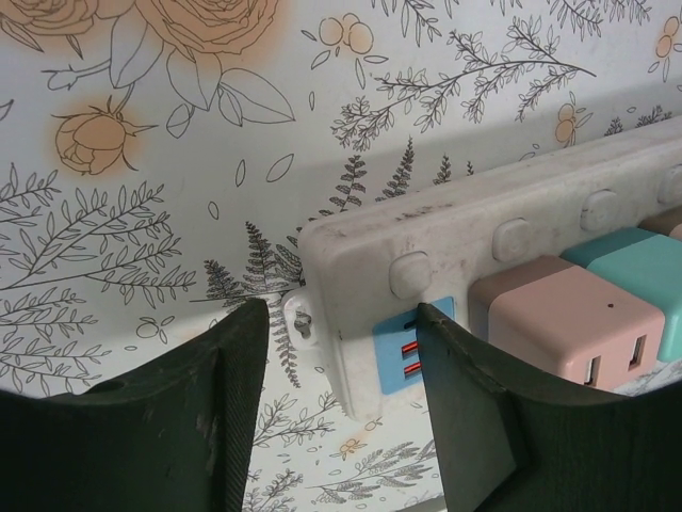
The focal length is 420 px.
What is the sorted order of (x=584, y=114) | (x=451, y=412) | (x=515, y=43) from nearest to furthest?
(x=451, y=412) → (x=515, y=43) → (x=584, y=114)

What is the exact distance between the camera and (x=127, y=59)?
0.379ft

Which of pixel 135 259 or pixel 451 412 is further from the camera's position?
pixel 135 259

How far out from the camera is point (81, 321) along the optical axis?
0.137 m

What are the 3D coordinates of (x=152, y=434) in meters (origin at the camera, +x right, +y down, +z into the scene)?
(-0.028, 0.027, 0.062)

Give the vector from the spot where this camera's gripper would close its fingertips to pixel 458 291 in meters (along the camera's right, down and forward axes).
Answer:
(0.043, -0.006, 0.002)

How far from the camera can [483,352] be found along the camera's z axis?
0.312 feet

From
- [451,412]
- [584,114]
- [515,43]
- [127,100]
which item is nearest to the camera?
[451,412]

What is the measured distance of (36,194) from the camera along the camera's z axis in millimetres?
119

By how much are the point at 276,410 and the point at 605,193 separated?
0.159m

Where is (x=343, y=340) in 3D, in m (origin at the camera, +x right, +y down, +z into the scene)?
(0.002, 0.029, 0.143)

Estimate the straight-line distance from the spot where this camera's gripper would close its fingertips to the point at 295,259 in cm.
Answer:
2.6

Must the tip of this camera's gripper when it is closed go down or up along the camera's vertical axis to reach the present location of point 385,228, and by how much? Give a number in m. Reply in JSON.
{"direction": "up", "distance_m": 0.028}

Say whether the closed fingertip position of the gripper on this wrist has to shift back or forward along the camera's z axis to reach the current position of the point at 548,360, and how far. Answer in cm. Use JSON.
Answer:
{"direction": "back", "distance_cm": 2.6}

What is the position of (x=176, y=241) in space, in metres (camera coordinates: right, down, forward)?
(-0.054, -0.005, 0.139)

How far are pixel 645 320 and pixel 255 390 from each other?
0.119 metres

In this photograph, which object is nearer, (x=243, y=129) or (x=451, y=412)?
(x=451, y=412)

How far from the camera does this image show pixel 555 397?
65 mm

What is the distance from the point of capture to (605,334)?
0.392 feet

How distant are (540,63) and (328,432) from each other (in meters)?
0.186

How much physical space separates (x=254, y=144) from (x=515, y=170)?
10.1 cm

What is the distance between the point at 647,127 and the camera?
185 mm

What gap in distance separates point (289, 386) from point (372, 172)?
97 millimetres

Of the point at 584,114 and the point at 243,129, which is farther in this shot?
the point at 584,114

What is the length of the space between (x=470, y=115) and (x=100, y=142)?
13.0cm

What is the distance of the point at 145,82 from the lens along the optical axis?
119mm

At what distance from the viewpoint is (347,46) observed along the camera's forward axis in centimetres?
13.6
